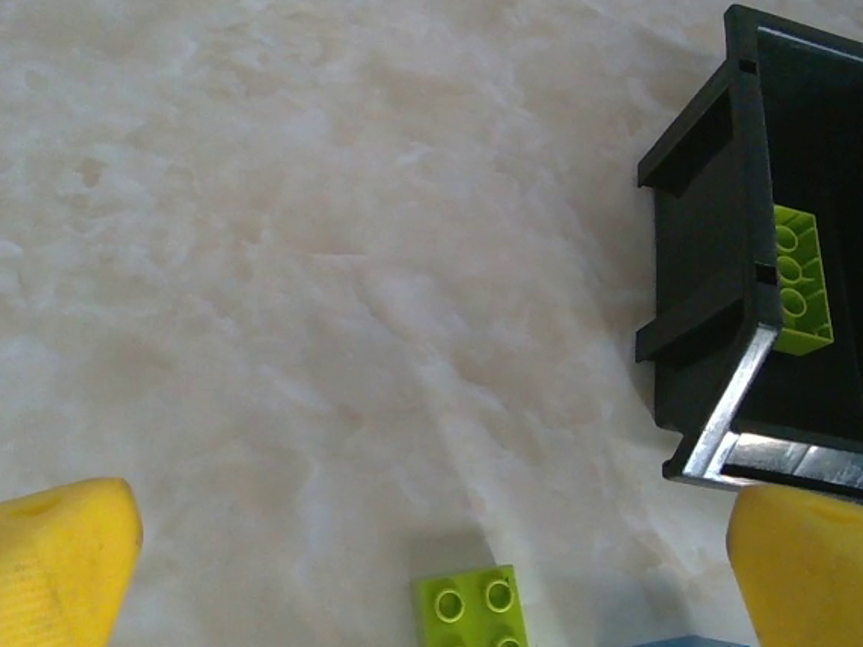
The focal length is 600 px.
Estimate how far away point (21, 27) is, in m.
0.265
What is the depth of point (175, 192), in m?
0.245
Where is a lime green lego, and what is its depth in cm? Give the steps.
Pixel: (471, 614)
Opposite edges: (422, 625), (520, 608)
Size in the image = √((520 - 422)² + (625 - 608)²) = 99 px
Actual size ≈ 3.1 cm
Distance = focal length · actual size / size in the image = 600 · 3.1 / 99 = 18.8 cm
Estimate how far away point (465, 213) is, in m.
0.266
